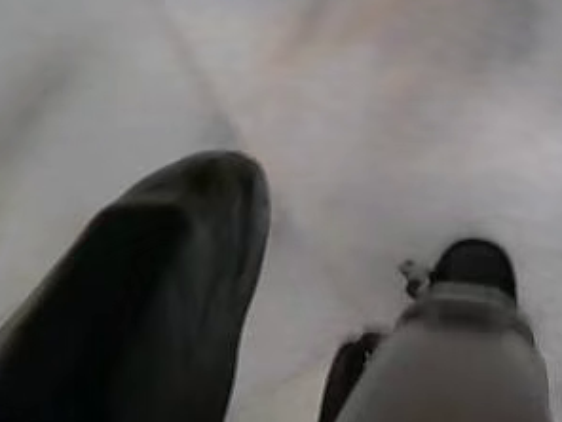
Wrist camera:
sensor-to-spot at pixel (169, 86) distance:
68.9 cm
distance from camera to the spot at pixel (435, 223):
63.3 cm
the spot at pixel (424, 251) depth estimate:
63.7 cm
